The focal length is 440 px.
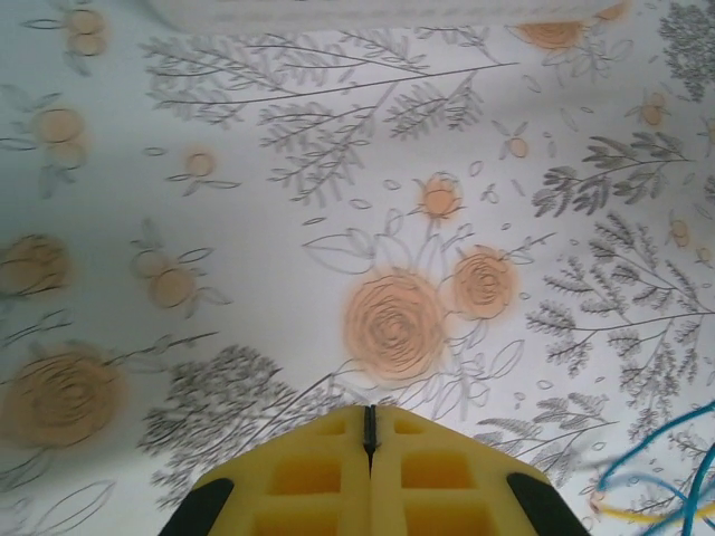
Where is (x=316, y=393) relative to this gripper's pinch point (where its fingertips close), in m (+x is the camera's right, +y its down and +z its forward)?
(-0.017, 0.008, 0.053)

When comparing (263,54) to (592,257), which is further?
(592,257)

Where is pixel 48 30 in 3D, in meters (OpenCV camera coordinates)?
(-0.099, -0.076, 0.137)

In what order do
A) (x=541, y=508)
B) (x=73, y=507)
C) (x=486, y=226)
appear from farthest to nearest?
(x=486, y=226)
(x=73, y=507)
(x=541, y=508)

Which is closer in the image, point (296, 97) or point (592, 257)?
point (296, 97)

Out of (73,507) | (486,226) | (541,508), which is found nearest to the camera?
(541,508)

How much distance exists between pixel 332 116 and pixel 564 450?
0.529 feet

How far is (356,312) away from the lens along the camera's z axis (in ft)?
0.51

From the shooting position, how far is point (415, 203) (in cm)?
17.0

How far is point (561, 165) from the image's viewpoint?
0.20 metres

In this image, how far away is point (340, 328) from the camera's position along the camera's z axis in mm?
153

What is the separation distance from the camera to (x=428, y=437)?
76 mm

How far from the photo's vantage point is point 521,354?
0.17 metres

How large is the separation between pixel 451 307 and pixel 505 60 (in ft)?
0.38

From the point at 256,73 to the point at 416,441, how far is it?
0.14m

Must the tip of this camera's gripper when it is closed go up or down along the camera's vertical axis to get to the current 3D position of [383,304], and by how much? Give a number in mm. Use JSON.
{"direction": "up", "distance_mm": 21}

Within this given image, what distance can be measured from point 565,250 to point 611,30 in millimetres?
125

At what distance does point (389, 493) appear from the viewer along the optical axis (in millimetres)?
60

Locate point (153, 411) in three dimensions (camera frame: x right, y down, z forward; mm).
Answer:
(-63, 43, 131)

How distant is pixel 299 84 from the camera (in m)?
0.16

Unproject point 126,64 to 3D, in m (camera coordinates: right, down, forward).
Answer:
(-0.078, -0.068, 0.143)

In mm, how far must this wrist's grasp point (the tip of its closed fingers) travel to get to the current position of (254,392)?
60

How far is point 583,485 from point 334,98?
0.602 ft

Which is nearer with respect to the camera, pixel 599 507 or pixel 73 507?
pixel 73 507

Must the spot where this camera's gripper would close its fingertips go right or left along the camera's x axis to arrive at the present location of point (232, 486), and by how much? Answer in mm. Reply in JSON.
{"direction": "left", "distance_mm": 20}

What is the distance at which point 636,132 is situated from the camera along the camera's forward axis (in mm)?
216

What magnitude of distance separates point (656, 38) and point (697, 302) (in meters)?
0.14
